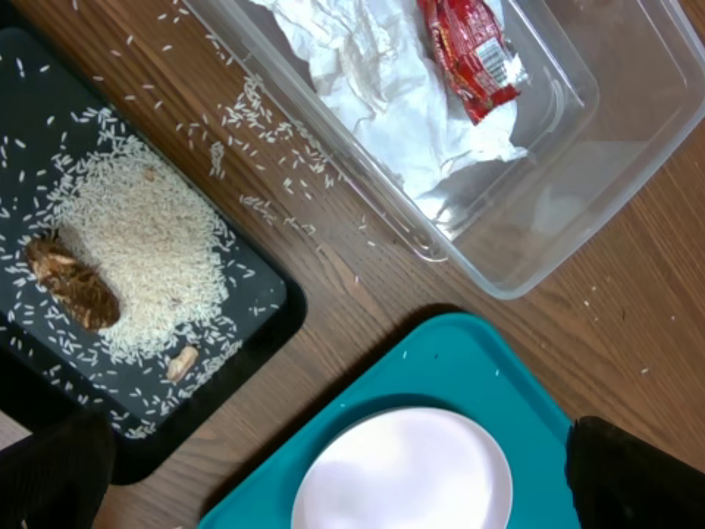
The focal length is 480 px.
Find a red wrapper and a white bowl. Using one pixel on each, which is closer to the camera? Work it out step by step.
Red wrapper: pixel (476, 58), depth ≈ 31.3 cm
White bowl: pixel (410, 472), depth ≈ 39.3 cm
Comparison: 31.3 < 39.3
Closer to the camera: red wrapper
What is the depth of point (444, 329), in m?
0.375
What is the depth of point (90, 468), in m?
0.087
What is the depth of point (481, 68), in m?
0.315
